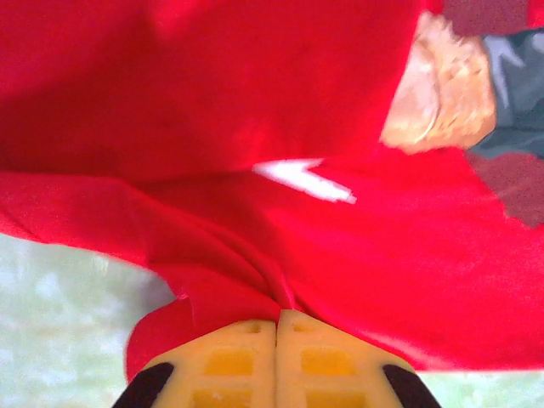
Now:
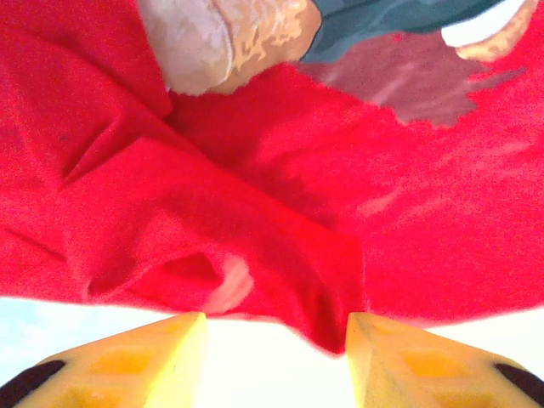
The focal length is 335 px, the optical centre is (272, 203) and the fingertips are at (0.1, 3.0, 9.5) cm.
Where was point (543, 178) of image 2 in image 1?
out of view
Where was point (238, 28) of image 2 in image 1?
[445, 110]
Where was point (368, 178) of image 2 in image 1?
[466, 246]
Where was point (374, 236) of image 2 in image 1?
[449, 289]
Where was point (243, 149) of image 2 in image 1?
[394, 193]
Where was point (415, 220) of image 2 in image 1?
[480, 285]
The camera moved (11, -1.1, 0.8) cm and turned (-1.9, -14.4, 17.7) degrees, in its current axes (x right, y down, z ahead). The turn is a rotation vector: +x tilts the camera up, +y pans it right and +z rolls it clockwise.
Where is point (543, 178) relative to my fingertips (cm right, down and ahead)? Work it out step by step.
Same point in image 1: out of view, so can't triangulate
Depth ≈ 14.2 cm
Right of the camera ≈ 11.7 cm
Down from the camera ≈ -1.1 cm
From the fingertips = (right, down, depth) − fingertips = (11.7, -1.1, 14.2) − (0.1, 3.0, 9.5) = (11.6, -4.1, 4.7) cm
If I closed now, would that point be between the fingertips? no
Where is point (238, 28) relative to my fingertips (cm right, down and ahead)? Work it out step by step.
Same point in image 1: (445, 110)
Lens distortion: small
With the camera's turn undone = (445, 110) rotated by (1.9, 14.4, -17.7) degrees = (523, 9)
Disparity in x = 523 − 238 = 285 px
Pixels from centre = 523 − 272 = 251 px
Depth = (focal length × move right − pixels from centre × move ahead) ÷ disparity = (335 × 11 − 251 × 0.8) ÷ 285 = (3685 − 200.8) ÷ 285 = 3484.2 ÷ 285 = 12.2 cm
Right of the camera = (x − centre x) × depth ÷ focal length = (238 − 272) × 12.2 ÷ 335 = -1.2 cm
Down from the camera = (y − centre y) × depth ÷ focal length = (28 − 203) × 12.2 ÷ 335 = -6.4 cm
From the fingertips = (right, down, depth) − fingertips = (-1.2, -6.4, 12.2) − (0.1, 3.0, 9.5) = (-1.3, -9.4, 2.7) cm
If I closed now, would that point be between the fingertips? no
